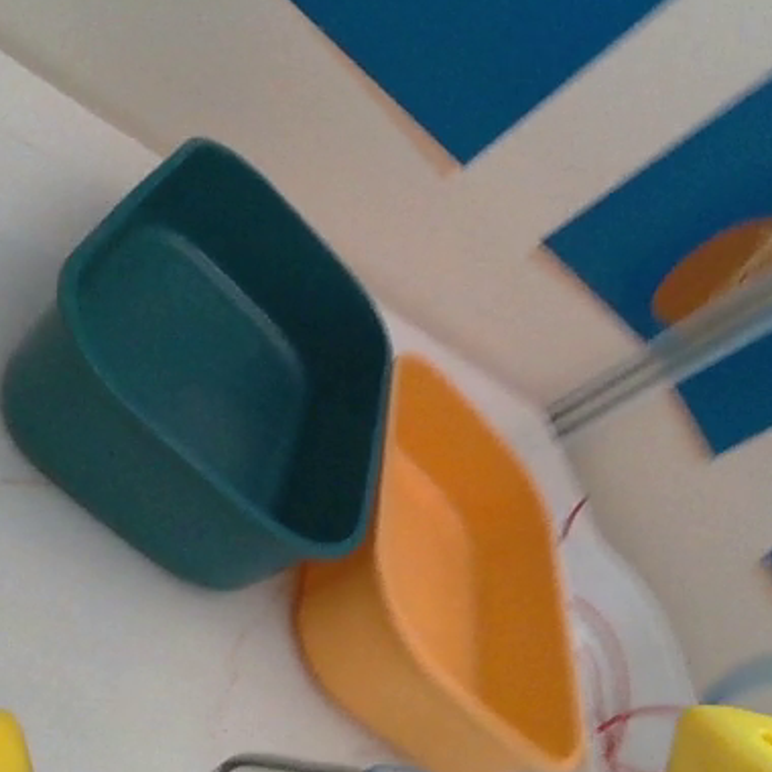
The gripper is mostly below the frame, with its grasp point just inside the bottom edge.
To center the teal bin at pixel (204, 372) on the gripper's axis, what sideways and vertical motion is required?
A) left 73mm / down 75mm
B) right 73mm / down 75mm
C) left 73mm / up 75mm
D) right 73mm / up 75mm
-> A) left 73mm / down 75mm
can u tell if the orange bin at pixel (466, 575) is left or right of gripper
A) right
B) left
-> A) right
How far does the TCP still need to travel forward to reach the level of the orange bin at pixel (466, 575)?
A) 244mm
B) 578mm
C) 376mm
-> C) 376mm
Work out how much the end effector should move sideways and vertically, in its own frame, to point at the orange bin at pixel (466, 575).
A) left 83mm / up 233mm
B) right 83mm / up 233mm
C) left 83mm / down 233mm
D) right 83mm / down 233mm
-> D) right 83mm / down 233mm
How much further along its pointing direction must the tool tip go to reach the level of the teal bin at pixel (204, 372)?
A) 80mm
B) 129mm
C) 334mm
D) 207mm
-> C) 334mm
